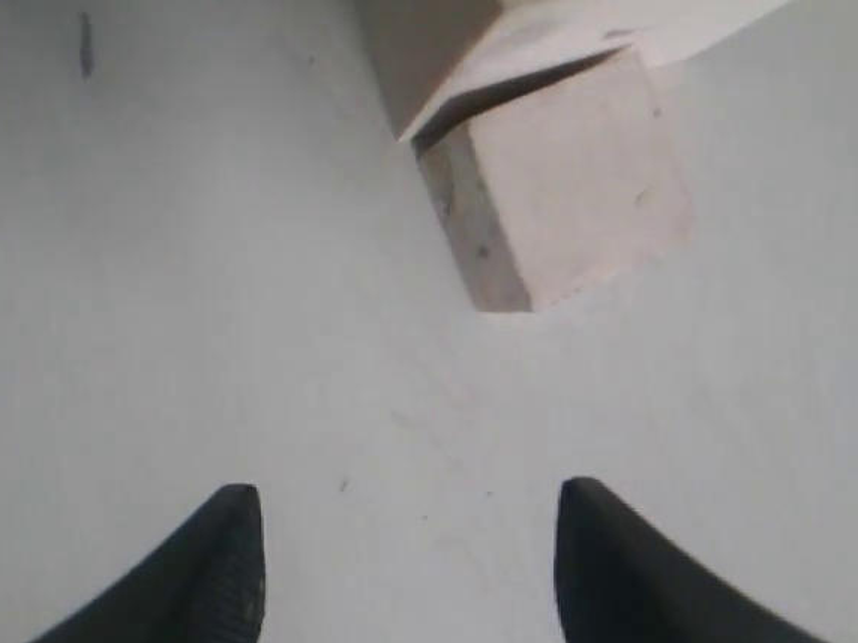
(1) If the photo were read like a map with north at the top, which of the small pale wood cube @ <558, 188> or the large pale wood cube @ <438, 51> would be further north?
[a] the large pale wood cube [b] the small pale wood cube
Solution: a
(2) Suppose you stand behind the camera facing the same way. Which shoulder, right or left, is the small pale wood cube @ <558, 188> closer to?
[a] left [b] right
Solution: b
